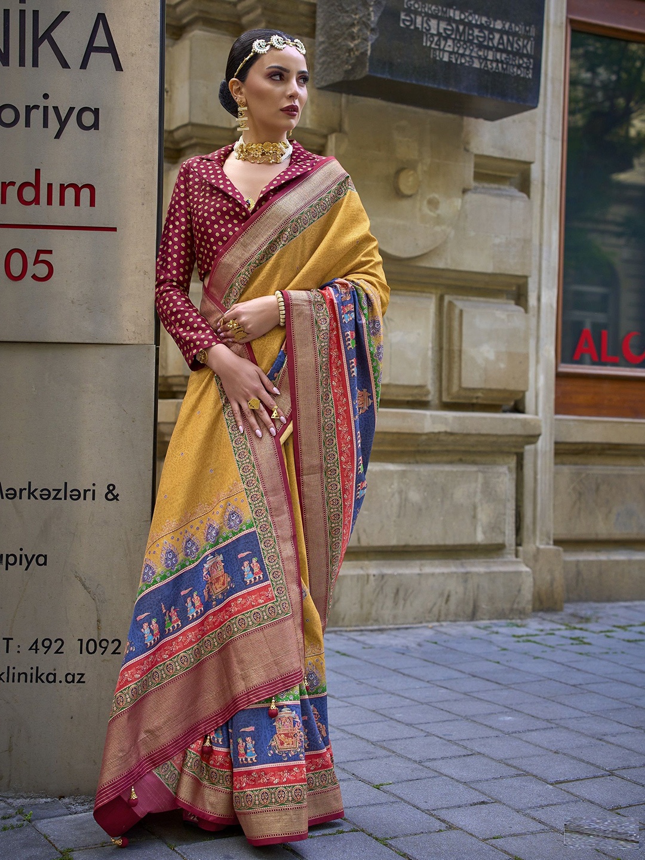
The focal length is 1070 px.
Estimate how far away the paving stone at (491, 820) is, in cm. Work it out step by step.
Opposite edges: (439, 811), (542, 828)
Real size ~ 29.4 cm
Apparent size = sqrt((542 - 439)**2 + (828 - 811)**2) = 104 px
Distance = focal length * real size / apparent size = 1070 * 29.4 / 104 = 302.5 cm
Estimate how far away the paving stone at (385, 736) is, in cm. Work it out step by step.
Opposite edges: (330, 731), (427, 741)
Real size ~ 35.8 cm
Apparent size = sqrt((427 - 330)**2 + (741 - 731)**2) = 98 px
Distance = focal length * real size / apparent size = 1070 * 35.8 / 98 = 390.9 cm
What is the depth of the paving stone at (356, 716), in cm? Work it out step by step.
Opposite edges: (328, 712), (384, 717)
Real size ~ 21.8 cm
Apparent size = sqrt((384 - 328)**2 + (717 - 712)**2) = 56 px
Distance = focal length * real size / apparent size = 1070 * 21.8 / 56 = 416.5 cm
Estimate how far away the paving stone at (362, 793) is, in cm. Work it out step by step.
Opposite edges: (345, 809), (391, 797)
Real size ~ 14.4 cm
Apparent size = sqrt((391 - 345)**2 + (809 - 797)**2) = 48 px
Distance = focal length * real size / apparent size = 1070 * 14.4 / 48 = 321.0 cm
